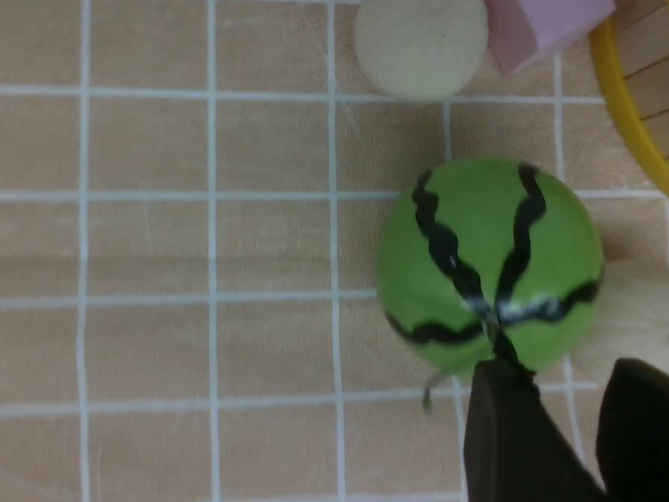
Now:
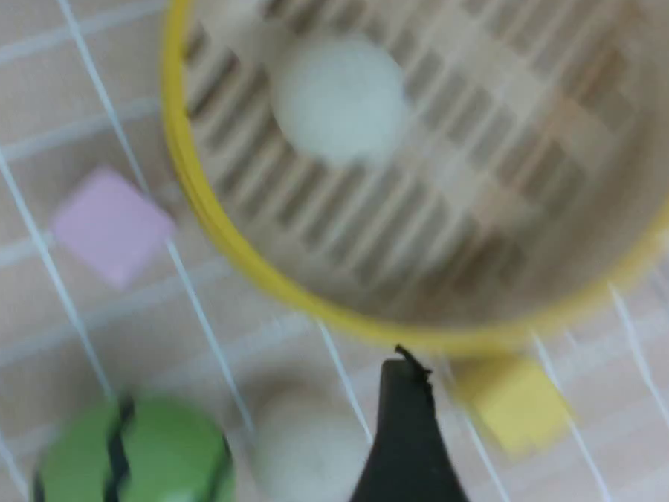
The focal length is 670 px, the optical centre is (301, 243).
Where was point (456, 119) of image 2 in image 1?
out of view
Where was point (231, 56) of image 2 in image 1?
out of view
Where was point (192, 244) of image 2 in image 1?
[578, 69]
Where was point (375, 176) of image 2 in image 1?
out of view
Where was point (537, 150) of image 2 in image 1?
out of view
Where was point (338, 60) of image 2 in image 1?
out of view
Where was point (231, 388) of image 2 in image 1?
hidden
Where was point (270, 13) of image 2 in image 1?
out of view
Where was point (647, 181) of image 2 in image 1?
out of view
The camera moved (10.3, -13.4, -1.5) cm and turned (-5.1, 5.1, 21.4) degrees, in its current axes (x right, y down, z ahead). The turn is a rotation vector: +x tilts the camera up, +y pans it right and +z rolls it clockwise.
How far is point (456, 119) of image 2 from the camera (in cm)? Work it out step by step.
Same point in image 1: out of view, so can't triangulate
Depth by eye ≈ 30.0 cm
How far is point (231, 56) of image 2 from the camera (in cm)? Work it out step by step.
Same point in image 1: out of view, so can't triangulate
Depth by eye ≈ 27.5 cm
